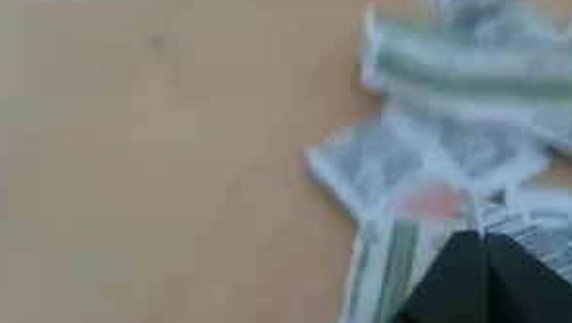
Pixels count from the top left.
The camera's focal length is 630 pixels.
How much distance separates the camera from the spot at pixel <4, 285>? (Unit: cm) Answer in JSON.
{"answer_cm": 15.9}

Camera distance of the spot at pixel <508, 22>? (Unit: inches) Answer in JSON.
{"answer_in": 8.5}

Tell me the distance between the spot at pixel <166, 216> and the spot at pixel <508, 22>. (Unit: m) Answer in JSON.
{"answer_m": 0.133}

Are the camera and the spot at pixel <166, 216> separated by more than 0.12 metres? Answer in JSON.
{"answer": true}

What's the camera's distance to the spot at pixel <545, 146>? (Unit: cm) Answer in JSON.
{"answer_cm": 18.9}

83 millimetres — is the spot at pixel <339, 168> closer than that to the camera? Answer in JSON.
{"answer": false}

